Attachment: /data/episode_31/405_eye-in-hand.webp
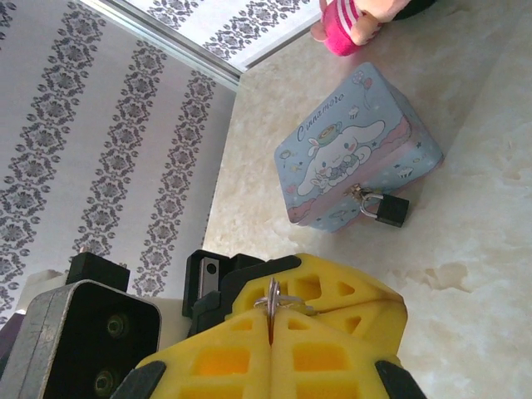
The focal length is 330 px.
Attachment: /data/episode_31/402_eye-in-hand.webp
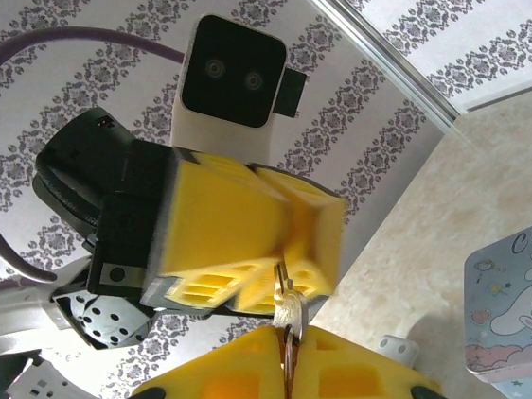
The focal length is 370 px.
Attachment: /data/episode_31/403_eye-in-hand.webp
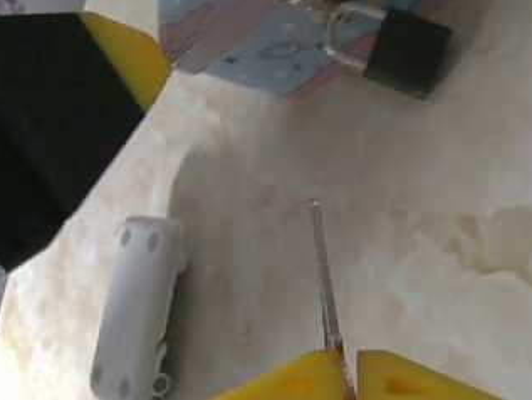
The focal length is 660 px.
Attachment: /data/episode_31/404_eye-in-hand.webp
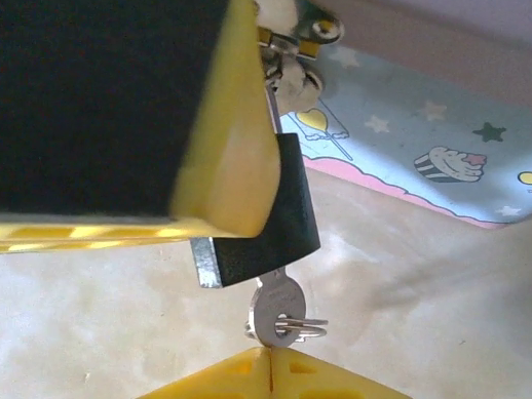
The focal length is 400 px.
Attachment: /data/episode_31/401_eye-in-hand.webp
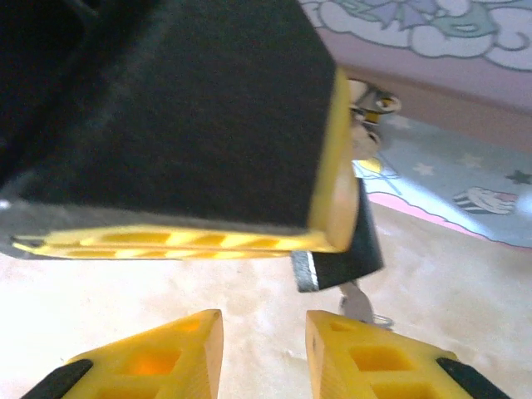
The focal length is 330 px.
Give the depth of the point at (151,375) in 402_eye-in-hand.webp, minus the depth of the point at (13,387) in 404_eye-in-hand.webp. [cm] 63.0 cm
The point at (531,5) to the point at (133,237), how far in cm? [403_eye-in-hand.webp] 27.0 cm
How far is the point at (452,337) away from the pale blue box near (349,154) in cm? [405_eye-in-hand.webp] 20.3 cm
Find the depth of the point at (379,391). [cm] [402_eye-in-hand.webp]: 6.3 cm
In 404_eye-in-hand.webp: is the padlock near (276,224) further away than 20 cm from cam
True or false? False
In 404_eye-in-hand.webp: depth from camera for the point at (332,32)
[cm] 7.6 cm
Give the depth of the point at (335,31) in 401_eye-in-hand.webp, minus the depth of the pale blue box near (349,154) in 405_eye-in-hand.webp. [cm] -26.0 cm
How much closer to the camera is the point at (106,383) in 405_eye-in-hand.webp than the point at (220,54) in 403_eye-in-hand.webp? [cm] 19.2 cm
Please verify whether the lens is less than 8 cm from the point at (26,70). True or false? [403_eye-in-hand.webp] False
